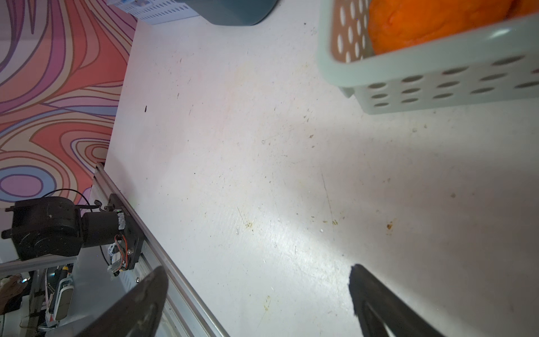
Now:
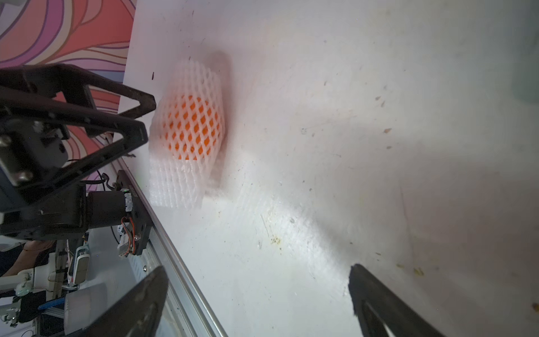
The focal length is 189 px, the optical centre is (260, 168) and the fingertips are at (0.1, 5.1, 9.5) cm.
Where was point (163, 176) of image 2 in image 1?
[154, 193]
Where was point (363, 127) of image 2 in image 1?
[298, 135]
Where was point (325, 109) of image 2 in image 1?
[276, 125]
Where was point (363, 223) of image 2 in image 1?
[303, 198]
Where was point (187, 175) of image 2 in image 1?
[177, 189]
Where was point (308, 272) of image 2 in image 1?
[272, 243]
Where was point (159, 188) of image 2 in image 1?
[151, 203]
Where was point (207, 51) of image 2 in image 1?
[193, 89]
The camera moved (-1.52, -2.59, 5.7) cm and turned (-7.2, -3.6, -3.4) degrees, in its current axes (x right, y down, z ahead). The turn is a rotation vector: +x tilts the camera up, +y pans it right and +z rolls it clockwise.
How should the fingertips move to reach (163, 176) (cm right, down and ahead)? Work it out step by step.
In image 1: (154, 193)
Lens distortion: small, but non-square pixels can throw off triangulation
Estimated depth ≈ 19.3 cm
Right of the camera = (x - centre x) * depth / focal length = (163 - 260) * 19.3 / 189 = -9.9 cm
Down from the camera = (y - centre y) * depth / focal length = (176 - 168) * 19.3 / 189 = 0.8 cm
From the fingertips = (right, down, depth) - fingertips = (-9.9, 0.8, 19.3) - (0.1, 5.1, 9.5) = (-10.0, -4.3, 9.8) cm
Between the fingers? no
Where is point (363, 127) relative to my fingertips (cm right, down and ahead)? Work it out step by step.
In image 1: (298, 135)
Lens distortion: small
Corrected for the turn = (298, 135) rotated by (7.2, 3.6, 3.4) degrees = (315, 112)
Disparity in x = 315 - 363 = -48 px
Pixels from centre = 315 - 260 = 55 px
Depth = (focal length * move right - pixels from centre * move ahead) / disparity = (189 * (-1.52) - 55 * 5.7) / (-48) = (-287.28 - 313.5) / (-48) = -600.78 / (-48) = 12.5 cm
Right of the camera ≈ 6.9 cm
Down from the camera ≈ -2.5 cm
From the fingertips = (right, down, depth) - fingertips = (6.9, -2.5, 12.5) - (0.1, 5.1, 9.5) = (6.8, -7.6, 3.0) cm
Between the fingers? no
